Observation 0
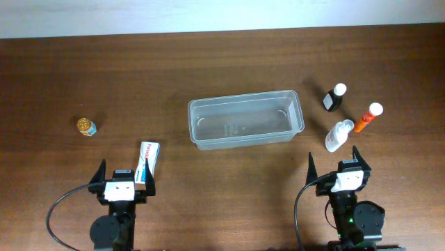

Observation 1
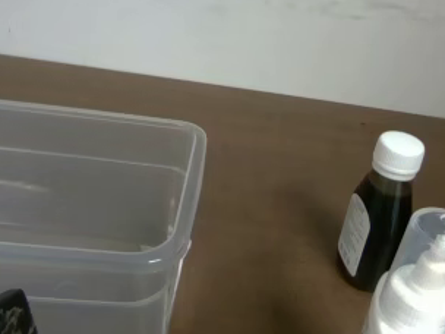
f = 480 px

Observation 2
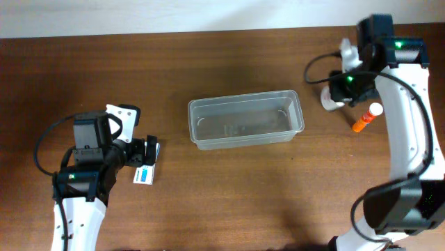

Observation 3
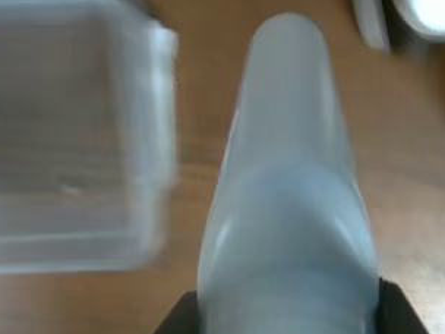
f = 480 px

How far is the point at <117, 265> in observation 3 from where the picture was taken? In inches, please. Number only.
13.3
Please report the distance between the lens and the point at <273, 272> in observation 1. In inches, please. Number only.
13.5
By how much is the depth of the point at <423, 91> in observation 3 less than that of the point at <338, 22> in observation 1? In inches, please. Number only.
10.8
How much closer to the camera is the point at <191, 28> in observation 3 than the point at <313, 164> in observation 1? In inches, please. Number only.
7.1
